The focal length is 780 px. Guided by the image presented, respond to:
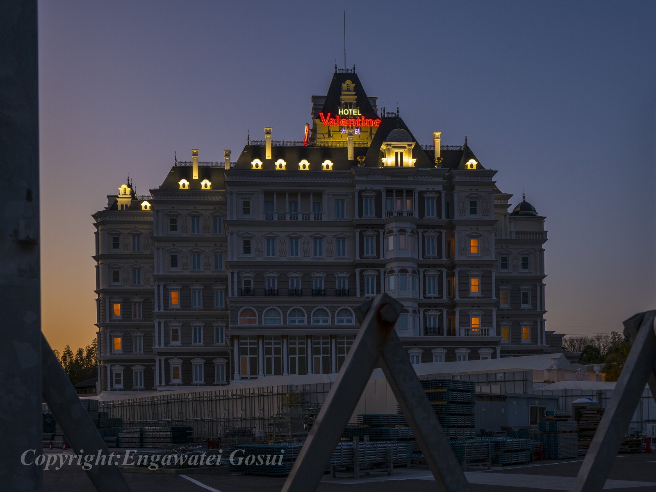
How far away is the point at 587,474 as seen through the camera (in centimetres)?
472

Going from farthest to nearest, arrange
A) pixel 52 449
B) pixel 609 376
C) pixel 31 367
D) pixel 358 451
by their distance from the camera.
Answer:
pixel 609 376, pixel 52 449, pixel 358 451, pixel 31 367

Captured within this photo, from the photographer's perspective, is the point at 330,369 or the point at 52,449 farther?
the point at 330,369

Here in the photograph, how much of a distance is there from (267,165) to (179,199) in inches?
363

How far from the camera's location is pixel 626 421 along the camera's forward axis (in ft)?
15.6

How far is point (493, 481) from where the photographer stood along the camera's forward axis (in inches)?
908

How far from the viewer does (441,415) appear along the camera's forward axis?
3045cm

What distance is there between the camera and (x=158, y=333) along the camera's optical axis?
74.7 metres

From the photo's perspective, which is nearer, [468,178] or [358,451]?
[358,451]

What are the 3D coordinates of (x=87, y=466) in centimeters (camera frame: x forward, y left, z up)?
(452, 138, -127)

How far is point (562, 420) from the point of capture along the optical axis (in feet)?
125

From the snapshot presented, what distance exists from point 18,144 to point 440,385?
28086 mm

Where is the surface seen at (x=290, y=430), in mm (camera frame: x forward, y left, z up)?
(36307, 1734, -8540)

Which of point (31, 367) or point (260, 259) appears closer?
point (31, 367)

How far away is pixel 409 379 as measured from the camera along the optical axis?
468 cm

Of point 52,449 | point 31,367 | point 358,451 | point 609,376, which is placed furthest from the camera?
point 609,376

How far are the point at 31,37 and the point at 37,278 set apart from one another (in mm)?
1241

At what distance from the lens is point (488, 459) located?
90.4 feet

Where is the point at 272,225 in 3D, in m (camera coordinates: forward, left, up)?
(69.94, 4.91, 1.85)

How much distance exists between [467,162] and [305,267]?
18.6m

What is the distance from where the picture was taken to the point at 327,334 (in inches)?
2685

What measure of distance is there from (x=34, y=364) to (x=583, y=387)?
44564mm

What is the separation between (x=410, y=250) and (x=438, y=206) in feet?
16.5
